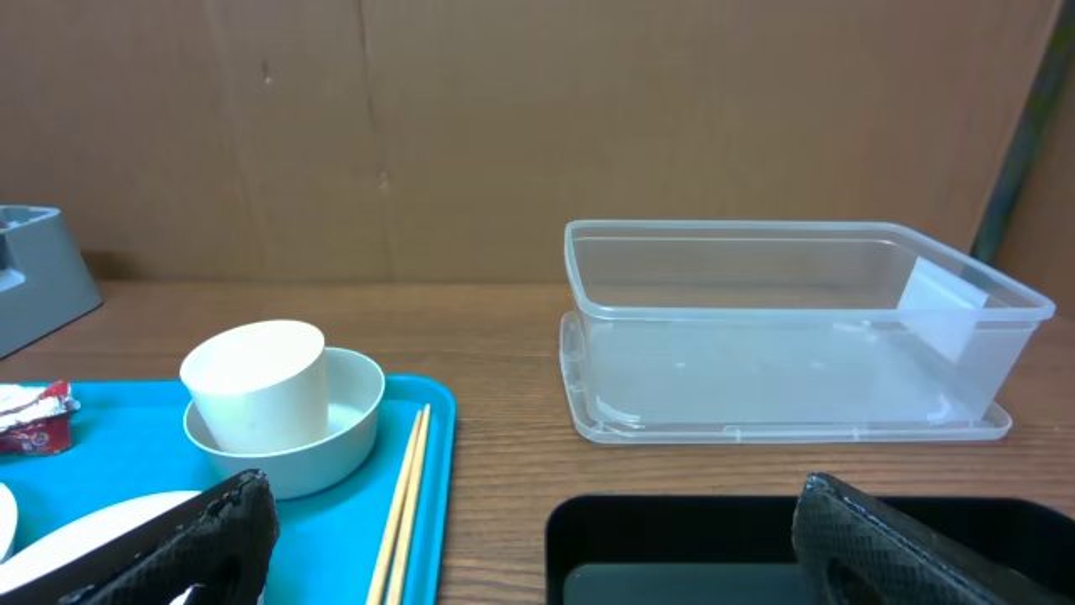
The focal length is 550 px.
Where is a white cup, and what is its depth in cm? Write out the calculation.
Location: (256, 370)
Opposite edges: (248, 325), (262, 453)
Span in pixels = √((262 - 248)² + (453 - 325)²) = 129 px
Actual span ≈ 8.0 cm
Distance = focal length × actual span / span in pixels = 550 × 8.0 / 129 = 34.1 cm
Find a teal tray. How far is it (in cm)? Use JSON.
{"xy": [131, 459], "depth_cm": 36.4}
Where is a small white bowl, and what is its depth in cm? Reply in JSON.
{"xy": [304, 469], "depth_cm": 32.0}
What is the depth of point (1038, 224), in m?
0.617
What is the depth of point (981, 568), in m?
0.062
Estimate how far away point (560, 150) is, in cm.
57.7
